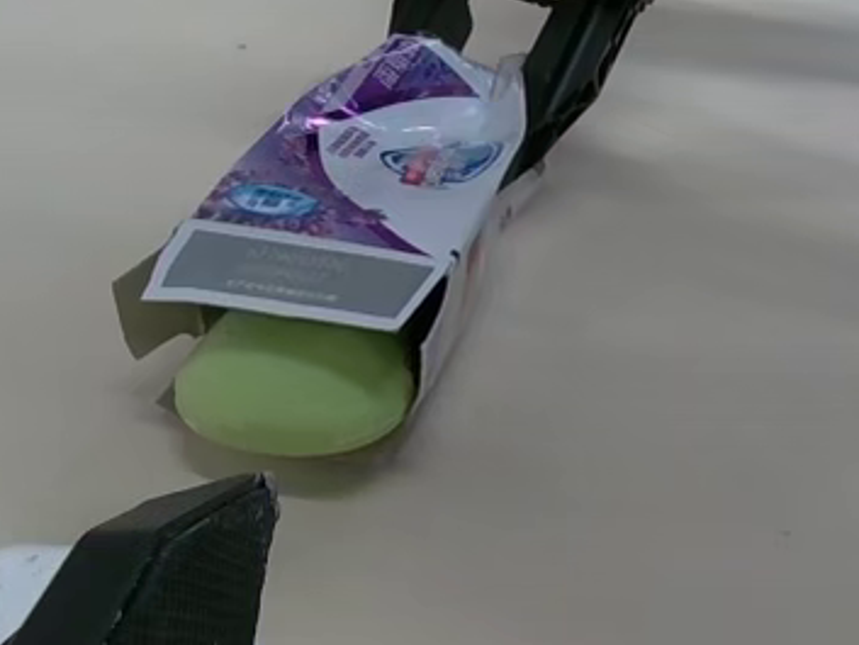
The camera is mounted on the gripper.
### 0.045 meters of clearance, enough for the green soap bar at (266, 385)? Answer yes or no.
Yes.

